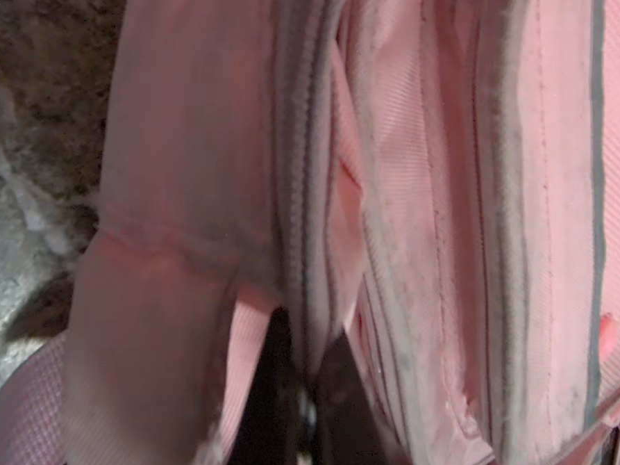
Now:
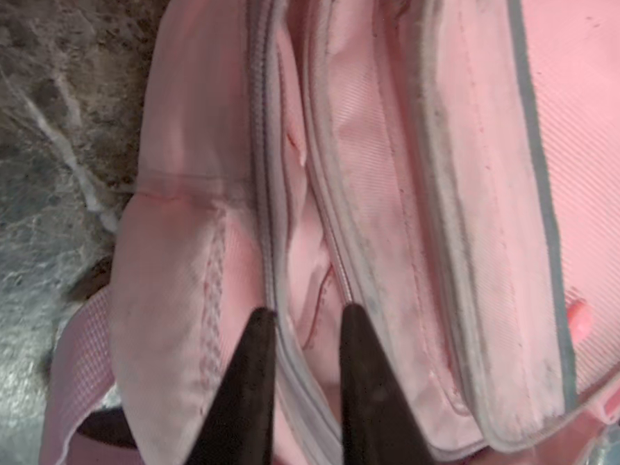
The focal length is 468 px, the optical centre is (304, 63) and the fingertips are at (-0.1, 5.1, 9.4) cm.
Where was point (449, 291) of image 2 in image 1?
[484, 327]
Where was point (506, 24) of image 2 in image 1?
[588, 12]
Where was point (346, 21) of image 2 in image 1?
[395, 3]
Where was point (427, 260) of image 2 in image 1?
[458, 290]
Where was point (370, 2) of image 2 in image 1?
out of view
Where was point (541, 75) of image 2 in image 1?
[611, 74]
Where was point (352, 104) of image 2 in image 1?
[394, 113]
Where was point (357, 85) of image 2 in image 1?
[400, 88]
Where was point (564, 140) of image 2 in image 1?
[619, 148]
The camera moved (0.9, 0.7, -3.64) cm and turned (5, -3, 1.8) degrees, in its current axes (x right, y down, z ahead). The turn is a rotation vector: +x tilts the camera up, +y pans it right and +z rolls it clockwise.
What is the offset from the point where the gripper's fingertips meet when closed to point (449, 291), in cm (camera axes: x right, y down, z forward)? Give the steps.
In image 1: (484, 327)
Lens distortion: small
Corrected for the turn = (484, 327) rotated by (-5, 3, -1.8) degrees = (534, 384)
Disparity in y = 384 − 291 = 93 px
Pixels from centre = 384 − 63 = 321 px
Depth = (focal length × move down − pixels from centre × move ahead) / disparity = (468 × 0.7 − 321 × (-3.64)) / 93 = (327.6 − (-1168.44)) / 93 = 1496.04 / 93 = 16.1 cm
Right of the camera ≈ 5.0 cm
Down from the camera ≈ 7.3 cm
Offset = (right, down, depth) − fingertips = (5.0, 7.3, 16.1) − (-0.1, 5.1, 9.4) = (5.1, 2.2, 6.7) cm
Between the fingers? no
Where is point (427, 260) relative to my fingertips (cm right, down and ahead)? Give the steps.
In image 1: (458, 290)
Lens distortion: small
Corrected for the turn = (458, 290) rotated by (-5, 3, -1.8) degrees = (502, 342)
Disparity in y = 342 − 260 = 82 px
Pixels from centre = 342 − 63 = 279 px
Depth = (focal length × move down − pixels from centre × move ahead) / disparity = (468 × 0.7 − 279 × (-3.64)) / 82 = (327.6 − (-1015.56)) / 82 = 1343.16 / 82 = 16.4 cm
Right of the camera ≈ 4.3 cm
Down from the camera ≈ 6.5 cm
Offset = (right, down, depth) − fingertips = (4.3, 6.5, 16.4) − (-0.1, 5.1, 9.4) = (4.4, 1.4, 7.0) cm
Between the fingers? no
